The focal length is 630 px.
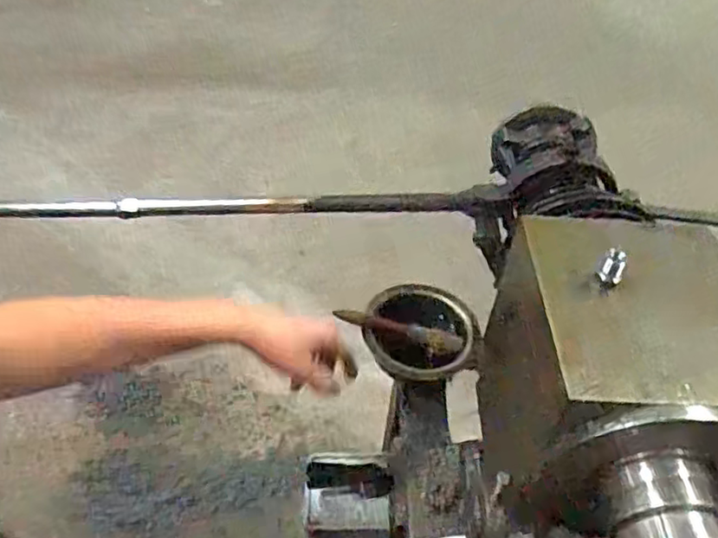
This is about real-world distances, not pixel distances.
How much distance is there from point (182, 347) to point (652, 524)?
374mm

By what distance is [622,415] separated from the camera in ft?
1.24

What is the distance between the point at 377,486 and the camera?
0.69 meters

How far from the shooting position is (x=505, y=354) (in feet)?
2.31

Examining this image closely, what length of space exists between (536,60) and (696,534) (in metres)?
0.45

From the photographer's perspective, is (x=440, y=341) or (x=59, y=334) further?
(x=440, y=341)

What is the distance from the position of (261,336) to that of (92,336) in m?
0.13

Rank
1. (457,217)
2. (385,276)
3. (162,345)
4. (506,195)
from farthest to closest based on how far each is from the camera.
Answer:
(385,276), (457,217), (506,195), (162,345)

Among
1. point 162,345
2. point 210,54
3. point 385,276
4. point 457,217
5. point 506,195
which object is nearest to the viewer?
point 210,54

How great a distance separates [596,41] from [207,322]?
1.627 ft

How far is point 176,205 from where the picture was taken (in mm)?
645

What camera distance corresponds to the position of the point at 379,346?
735mm

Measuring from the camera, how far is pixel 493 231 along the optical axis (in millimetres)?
624

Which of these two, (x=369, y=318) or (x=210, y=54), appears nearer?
(x=210, y=54)

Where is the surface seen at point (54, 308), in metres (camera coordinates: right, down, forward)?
(-0.220, 0.029, 0.469)

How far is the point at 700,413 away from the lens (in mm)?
370

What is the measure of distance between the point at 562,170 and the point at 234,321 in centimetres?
33.3

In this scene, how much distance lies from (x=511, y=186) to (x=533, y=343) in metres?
0.18

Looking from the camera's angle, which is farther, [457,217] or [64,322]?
[457,217]

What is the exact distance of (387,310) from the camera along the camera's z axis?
75.3 cm

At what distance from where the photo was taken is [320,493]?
688mm

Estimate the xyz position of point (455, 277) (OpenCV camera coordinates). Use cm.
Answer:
(12.0, 1.0, 78.8)

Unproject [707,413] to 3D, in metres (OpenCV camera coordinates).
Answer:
(0.207, 0.086, 0.370)
